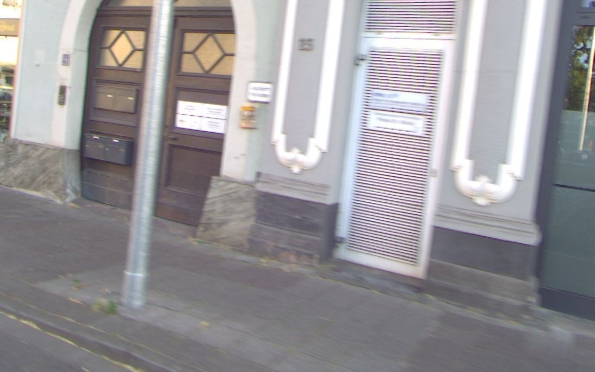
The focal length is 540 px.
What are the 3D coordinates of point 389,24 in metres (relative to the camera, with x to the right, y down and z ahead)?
(0.89, -1.51, 5.15)

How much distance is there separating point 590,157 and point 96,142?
18.7 feet

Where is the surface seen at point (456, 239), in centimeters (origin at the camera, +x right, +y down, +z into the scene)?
(135, 43, 464)

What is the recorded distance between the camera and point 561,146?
4620 mm

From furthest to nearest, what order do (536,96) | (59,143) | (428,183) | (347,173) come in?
1. (59,143)
2. (347,173)
3. (428,183)
4. (536,96)

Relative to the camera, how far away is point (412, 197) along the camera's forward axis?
201 inches

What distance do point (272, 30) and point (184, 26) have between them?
1.38 m

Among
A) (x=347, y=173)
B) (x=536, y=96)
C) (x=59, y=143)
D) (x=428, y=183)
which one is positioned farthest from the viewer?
(x=59, y=143)

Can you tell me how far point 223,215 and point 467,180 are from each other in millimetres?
2568

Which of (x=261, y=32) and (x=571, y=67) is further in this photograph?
(x=261, y=32)

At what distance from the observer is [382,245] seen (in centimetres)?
527

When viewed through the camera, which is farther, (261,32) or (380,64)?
(261,32)

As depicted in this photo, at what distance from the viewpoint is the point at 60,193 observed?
7.05m

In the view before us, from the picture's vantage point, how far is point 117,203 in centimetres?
696

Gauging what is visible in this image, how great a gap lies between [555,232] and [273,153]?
2680 mm

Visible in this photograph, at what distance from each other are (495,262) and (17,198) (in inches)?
237

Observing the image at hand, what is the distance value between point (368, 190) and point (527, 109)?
1.62 metres

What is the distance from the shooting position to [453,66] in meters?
4.92

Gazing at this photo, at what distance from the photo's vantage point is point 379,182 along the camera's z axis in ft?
17.2

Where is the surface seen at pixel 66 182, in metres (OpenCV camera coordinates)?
(-3.08, -0.05, 7.06)

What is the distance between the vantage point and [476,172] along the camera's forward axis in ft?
15.0

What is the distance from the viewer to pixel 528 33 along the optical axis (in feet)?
14.3

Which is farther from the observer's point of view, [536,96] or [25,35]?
[25,35]
